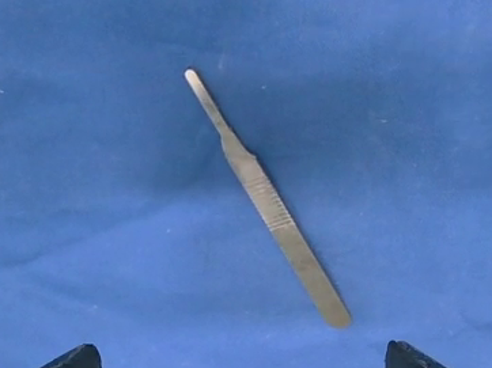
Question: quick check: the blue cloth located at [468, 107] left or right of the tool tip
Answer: right

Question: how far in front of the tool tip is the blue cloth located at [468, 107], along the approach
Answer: 0.073 m

